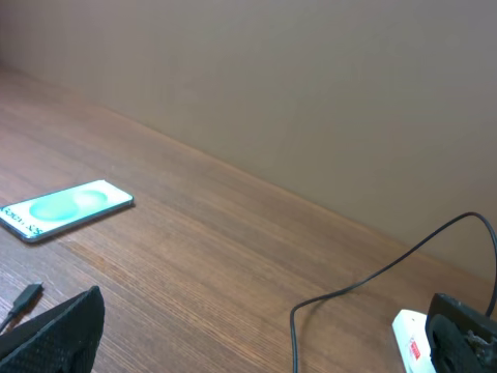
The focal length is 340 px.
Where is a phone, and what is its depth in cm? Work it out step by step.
Position in the image: (39, 217)
Endpoints: (6, 227), (128, 193)
Apparent size = √((128 - 6)² + (227 - 193)²) = 127 px
Physical size ≈ 14.4 cm
Depth = focal length × physical size / apparent size = 340 × 14.4 / 127 = 38.6 cm
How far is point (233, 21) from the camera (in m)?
0.615
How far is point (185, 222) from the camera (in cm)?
46.2
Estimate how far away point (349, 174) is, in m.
0.612
